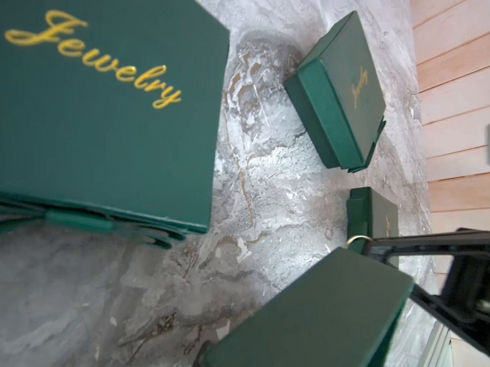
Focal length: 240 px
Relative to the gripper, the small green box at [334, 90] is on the right.
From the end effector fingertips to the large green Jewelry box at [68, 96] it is ten centimetres.
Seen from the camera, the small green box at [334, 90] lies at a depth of sixteen centimetres.
